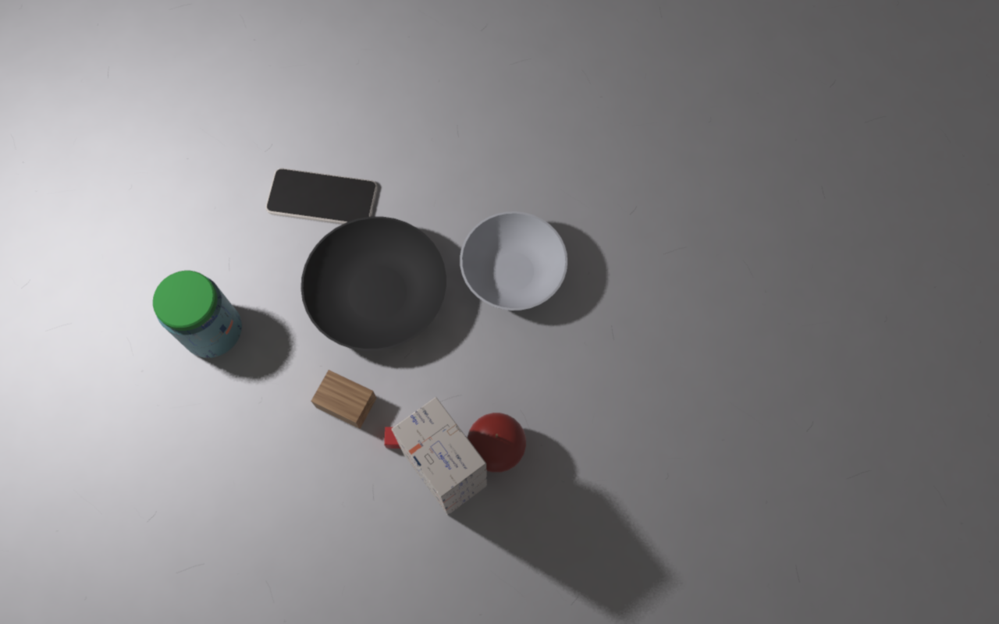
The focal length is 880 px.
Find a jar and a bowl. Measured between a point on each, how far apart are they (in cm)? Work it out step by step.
Jar: pixel (197, 313), depth ≈ 106.3 cm
Bowl: pixel (373, 283), depth ≈ 120.3 cm
Gap across the image ≈ 19.7 cm
Depth gap = 120.3 - 106.3 = 14.0 cm
Total distance = √(gap across the image² + depth gap²) = √(19.7² + 14.0²) = 24.2 cm
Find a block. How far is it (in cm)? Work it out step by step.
Position in the image: (343, 398)
Edges: (319, 387), (368, 411)
Span in pixels = √((368 - 319)² + (411 - 387)²) = 55 px
Physical span ≈ 7.0 cm
Depth = focal length × physical span / span in pixels = 880 × 7.0 / 55 = 112.0 cm
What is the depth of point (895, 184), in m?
1.27
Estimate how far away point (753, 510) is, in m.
1.11
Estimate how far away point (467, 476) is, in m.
0.96
